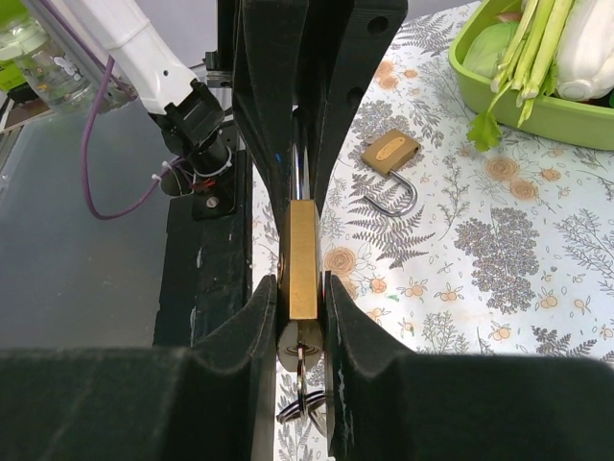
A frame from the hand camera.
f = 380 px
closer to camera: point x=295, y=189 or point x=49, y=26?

point x=295, y=189

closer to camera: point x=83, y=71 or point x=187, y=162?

point x=187, y=162

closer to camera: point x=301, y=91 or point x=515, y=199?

point x=301, y=91

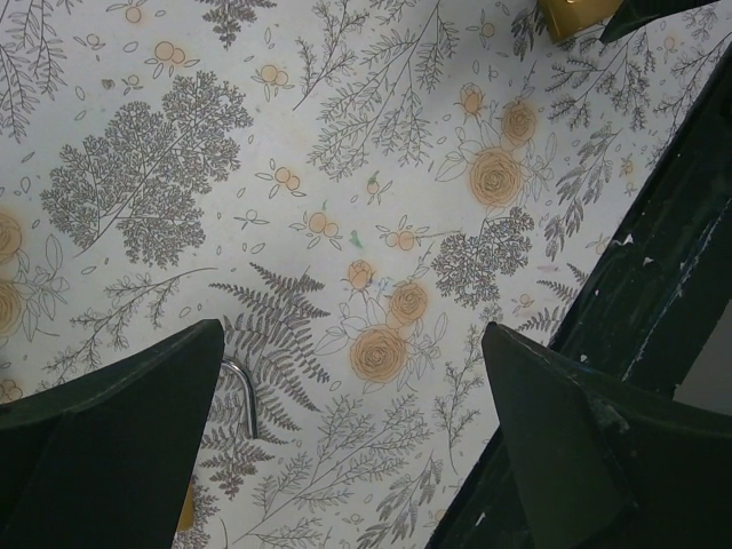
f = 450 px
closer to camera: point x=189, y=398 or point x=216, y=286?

point x=189, y=398

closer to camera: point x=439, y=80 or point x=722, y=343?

point x=439, y=80

